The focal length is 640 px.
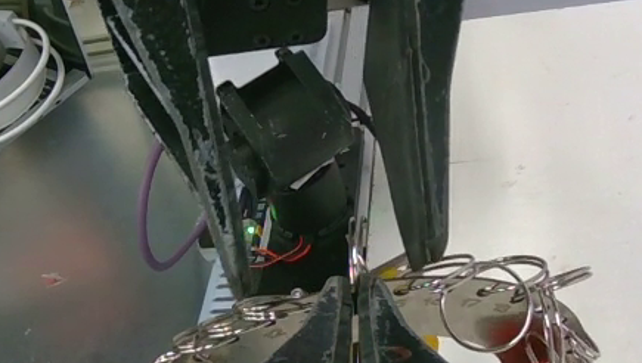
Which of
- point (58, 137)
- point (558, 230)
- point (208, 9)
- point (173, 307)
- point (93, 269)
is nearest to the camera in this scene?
point (208, 9)

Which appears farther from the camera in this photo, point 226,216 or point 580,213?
point 580,213

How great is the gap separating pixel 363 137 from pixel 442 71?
43.1 centimetres

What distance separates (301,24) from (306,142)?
0.249 m

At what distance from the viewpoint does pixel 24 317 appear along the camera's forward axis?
1.771 feet

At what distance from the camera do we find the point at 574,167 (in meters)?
0.501

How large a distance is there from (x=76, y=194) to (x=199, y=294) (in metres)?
0.199

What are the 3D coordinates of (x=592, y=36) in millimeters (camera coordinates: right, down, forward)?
(263, -140, 605)

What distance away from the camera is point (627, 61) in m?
0.568

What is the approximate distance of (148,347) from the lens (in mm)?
487

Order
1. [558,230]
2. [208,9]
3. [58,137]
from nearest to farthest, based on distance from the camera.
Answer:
[208,9]
[558,230]
[58,137]

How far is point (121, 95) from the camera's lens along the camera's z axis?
72.4 centimetres

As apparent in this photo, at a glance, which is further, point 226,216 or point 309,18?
point 309,18

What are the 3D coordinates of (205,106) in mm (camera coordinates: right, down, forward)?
(-24, -15, 135)

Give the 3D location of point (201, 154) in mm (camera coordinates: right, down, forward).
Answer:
(-25, -6, 137)

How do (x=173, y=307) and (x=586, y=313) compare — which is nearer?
(x=586, y=313)

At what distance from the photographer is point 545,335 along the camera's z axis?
6.82 inches

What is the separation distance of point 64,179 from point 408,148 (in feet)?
1.890

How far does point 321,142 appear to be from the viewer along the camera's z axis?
436mm

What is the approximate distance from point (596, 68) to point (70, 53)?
1.849 feet

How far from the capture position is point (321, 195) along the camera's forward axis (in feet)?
1.620

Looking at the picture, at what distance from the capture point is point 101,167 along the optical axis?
25.60 inches

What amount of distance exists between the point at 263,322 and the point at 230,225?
30mm
